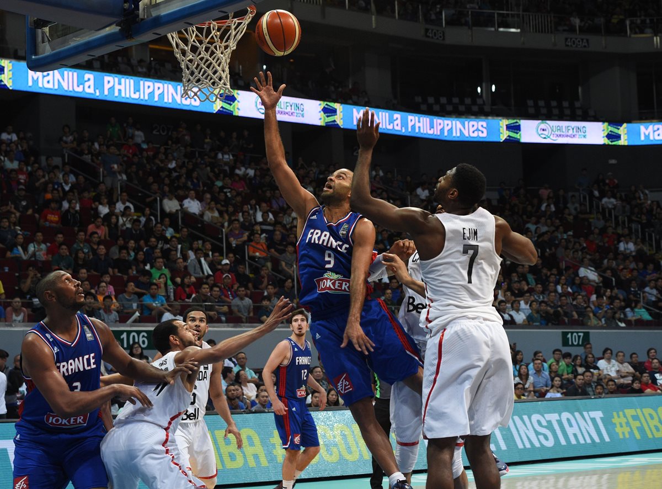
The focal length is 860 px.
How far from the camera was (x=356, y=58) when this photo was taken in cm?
2862

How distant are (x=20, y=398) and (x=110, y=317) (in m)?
2.89

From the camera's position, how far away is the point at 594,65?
103 ft

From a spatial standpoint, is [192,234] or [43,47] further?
[192,234]

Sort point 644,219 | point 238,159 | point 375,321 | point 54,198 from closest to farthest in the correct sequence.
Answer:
point 375,321
point 54,198
point 238,159
point 644,219

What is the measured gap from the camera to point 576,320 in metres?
19.5

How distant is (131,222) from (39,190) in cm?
204

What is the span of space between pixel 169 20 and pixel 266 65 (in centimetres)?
2084

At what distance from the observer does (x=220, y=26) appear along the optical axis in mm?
9625

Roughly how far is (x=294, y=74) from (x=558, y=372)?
13.5 metres

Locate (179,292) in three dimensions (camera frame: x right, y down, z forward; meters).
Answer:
(-2.69, 0.86, 15.31)

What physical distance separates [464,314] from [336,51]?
24.5m

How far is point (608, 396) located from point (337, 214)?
890cm

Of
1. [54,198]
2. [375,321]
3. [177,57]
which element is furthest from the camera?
[54,198]

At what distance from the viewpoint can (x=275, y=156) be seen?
6.14 meters

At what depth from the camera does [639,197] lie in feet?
95.2

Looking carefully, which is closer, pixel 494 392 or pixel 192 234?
pixel 494 392

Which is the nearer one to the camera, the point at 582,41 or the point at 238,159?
the point at 238,159

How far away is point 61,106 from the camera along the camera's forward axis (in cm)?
2209

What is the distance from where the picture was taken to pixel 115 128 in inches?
850

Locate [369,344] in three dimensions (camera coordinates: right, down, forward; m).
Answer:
(0.25, 0.65, 5.65)

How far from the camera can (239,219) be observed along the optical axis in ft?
64.9

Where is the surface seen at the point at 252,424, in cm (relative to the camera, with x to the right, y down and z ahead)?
(-95, 218, 1047)
